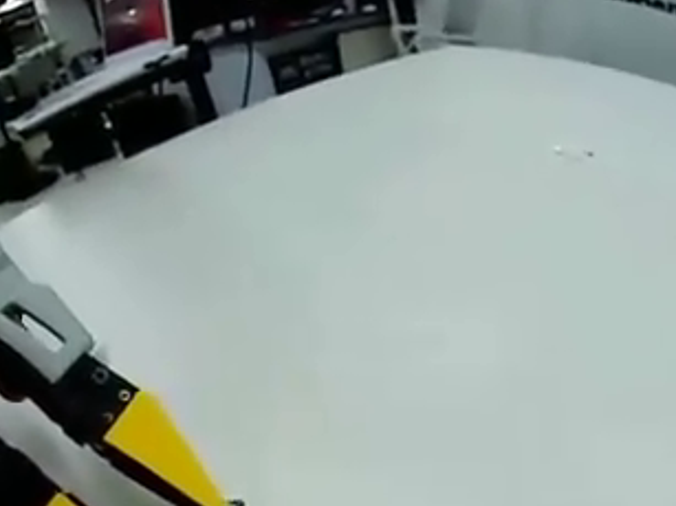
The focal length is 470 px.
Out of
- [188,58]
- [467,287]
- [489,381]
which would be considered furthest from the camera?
[188,58]

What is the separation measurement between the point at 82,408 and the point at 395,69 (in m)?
0.808

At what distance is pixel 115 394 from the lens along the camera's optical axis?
0.407 ft

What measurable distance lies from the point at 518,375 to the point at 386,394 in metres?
0.062

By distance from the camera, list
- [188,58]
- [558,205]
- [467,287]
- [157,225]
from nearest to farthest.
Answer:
[467,287] → [558,205] → [157,225] → [188,58]

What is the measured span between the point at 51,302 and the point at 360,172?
0.301 metres

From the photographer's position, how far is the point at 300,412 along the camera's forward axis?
187 mm

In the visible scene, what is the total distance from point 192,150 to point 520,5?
5.913 ft

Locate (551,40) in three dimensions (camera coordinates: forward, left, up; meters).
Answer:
(1.667, -0.947, 0.883)

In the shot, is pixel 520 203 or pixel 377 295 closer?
pixel 377 295

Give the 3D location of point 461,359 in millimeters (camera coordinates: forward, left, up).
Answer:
(204, -58, -46)

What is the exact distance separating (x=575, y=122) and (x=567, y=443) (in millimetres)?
438

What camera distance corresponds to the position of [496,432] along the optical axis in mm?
170

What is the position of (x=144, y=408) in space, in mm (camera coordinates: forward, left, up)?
(125, 57, -47)

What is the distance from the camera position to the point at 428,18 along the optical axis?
207.3cm

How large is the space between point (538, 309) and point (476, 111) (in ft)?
1.206

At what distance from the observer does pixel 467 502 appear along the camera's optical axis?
0.477 feet

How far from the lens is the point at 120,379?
0.417 feet

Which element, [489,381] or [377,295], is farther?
[377,295]

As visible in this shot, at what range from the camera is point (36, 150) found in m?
2.560

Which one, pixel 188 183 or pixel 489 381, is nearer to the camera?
pixel 489 381

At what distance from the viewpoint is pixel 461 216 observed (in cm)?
31.4

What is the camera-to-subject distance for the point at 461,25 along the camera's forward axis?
1936mm
